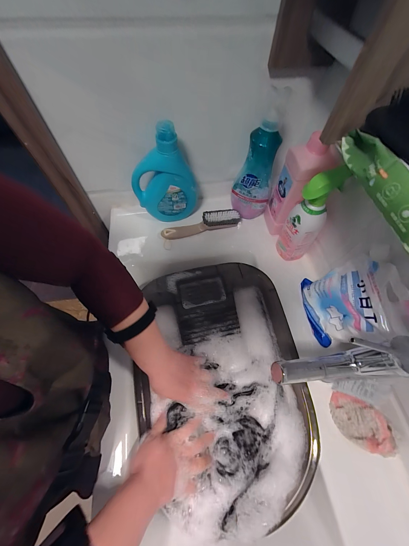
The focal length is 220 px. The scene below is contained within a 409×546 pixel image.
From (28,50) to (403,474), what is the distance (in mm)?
981

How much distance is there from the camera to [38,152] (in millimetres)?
461

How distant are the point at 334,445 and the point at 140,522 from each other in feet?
1.319

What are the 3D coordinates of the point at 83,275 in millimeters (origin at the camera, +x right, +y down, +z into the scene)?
(-181, 4, 325)

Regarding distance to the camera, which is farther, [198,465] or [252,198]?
[252,198]

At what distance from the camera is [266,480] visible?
0.360 meters

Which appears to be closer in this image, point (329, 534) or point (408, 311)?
point (408, 311)

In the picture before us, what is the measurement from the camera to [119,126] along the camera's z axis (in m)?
0.439

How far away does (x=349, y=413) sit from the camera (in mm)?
389

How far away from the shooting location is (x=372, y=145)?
0.725 feet

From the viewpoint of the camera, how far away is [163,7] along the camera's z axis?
1.167ft

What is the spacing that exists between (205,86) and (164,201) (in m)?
0.348

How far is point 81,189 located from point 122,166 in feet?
0.434

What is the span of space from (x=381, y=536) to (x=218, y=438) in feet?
0.994

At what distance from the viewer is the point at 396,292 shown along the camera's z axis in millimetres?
322

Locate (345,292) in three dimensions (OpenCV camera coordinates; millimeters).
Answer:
(264, 36, 405)

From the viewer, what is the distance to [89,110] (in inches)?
16.22

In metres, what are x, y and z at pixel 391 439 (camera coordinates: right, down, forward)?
(0.304, 0.271, 0.353)

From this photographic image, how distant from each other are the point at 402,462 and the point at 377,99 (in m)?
0.604

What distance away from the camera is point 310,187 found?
0.371 m

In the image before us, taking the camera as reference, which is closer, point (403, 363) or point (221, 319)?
point (403, 363)

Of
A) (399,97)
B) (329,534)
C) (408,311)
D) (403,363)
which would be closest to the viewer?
(399,97)

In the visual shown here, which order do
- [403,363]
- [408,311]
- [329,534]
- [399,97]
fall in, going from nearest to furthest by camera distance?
1. [399,97]
2. [403,363]
3. [408,311]
4. [329,534]
